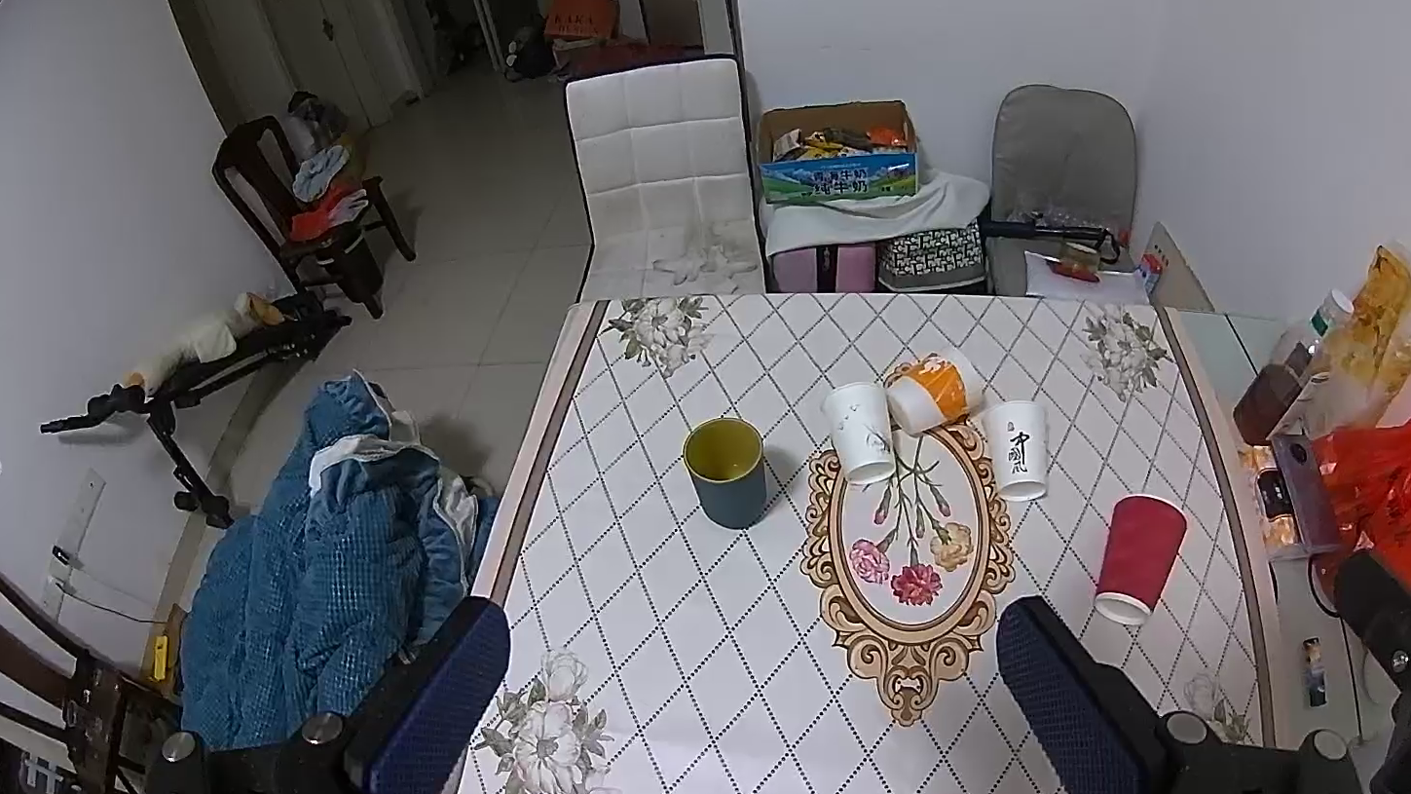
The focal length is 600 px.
Could you tell me the width of the orange-and-white cup at (932,391) in centimetres? Tell me briefly. -> The orange-and-white cup at (932,391): about 7.4 cm.
From the camera, how far is the red paper cup at (1148,527) in centimetres? Tell me briefly. -> I'd say 47.1 cm.
Report the depth value at the cardboard box. (Unit: centimetres) Tell me briefly. -> The cardboard box sits about 114.8 cm away.
How far does the camera sit from the white paper cup at (856,412) in centimetres? Tell me briefly. -> Maybe 59.7 cm.
